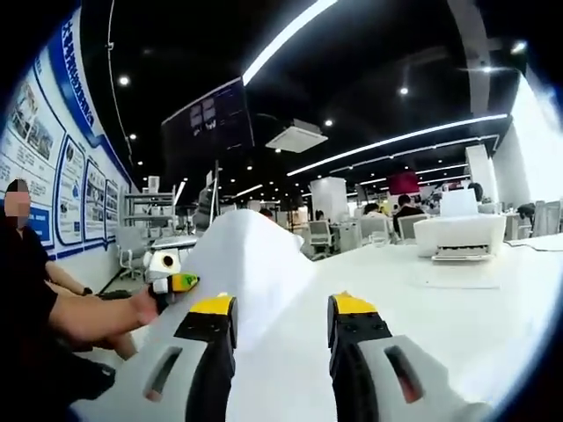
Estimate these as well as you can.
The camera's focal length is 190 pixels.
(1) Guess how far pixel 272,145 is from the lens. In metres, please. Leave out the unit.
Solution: 3.51
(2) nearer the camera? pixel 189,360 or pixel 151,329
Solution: pixel 189,360
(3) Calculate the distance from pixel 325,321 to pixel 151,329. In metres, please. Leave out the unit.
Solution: 0.32
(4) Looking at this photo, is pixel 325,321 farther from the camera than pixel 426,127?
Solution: No.
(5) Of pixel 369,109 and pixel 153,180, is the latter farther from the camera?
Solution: Yes.
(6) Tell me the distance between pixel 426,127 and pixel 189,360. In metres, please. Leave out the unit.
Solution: 4.49
